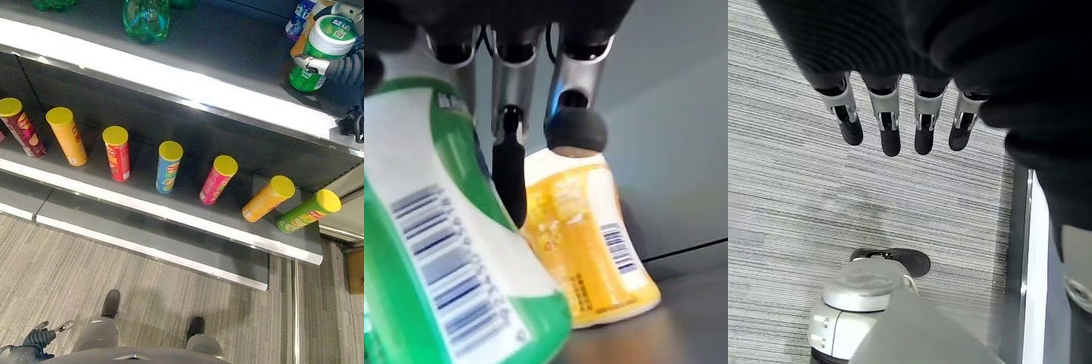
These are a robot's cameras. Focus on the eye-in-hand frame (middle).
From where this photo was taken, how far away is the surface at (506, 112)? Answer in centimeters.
13.5cm
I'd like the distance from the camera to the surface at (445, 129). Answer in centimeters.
8.5cm
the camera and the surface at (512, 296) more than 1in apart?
Yep
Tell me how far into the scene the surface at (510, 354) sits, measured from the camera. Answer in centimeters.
6.9cm
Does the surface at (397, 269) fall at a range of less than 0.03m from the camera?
Nope
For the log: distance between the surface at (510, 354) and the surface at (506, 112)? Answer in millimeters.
94mm
